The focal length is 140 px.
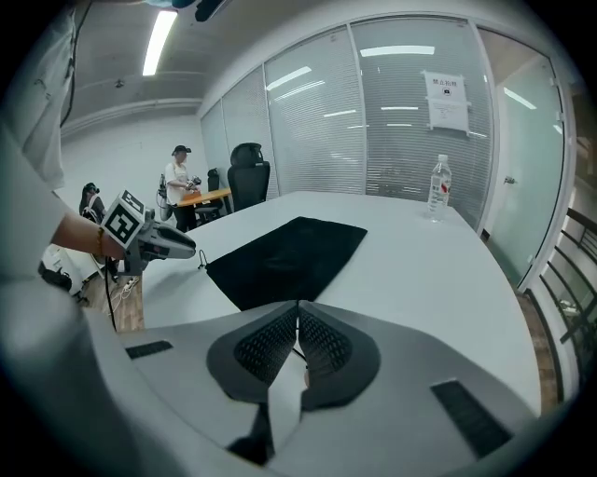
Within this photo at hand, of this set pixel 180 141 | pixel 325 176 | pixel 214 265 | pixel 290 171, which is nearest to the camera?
pixel 214 265

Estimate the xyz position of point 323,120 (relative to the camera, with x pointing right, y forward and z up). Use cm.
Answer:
(22.6, 110.8, 108.8)

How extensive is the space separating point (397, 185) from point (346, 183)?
0.466m

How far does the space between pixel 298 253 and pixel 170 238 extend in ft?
0.959

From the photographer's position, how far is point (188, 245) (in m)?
0.267

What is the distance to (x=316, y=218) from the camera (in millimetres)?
501

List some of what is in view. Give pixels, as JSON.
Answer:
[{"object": "water bottle", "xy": [438, 185]}, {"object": "person", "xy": [177, 182]}]

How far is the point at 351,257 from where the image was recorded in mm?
285

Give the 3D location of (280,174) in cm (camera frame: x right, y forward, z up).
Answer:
(-24.1, 169.6, 77.1)

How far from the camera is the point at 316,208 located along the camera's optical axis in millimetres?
615

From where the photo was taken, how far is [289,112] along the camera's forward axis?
123.2 centimetres

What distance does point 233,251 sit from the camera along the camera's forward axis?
330 millimetres

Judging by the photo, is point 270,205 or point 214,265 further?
point 270,205

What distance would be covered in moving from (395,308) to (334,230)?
0.838ft

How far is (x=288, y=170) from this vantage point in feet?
5.220

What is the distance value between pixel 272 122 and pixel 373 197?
1.511m

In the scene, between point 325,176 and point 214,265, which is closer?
point 214,265

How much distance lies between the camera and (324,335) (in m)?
0.076
